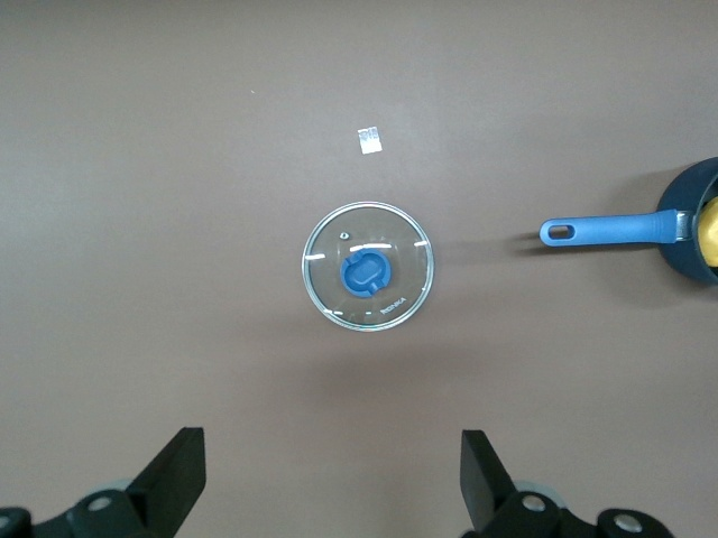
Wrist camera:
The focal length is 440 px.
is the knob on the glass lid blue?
yes, it's blue
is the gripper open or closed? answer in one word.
open
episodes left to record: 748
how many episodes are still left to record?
there are 748 episodes left to record.
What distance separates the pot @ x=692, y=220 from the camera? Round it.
19 inches
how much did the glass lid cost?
i can't tell the lid's price from a photo.
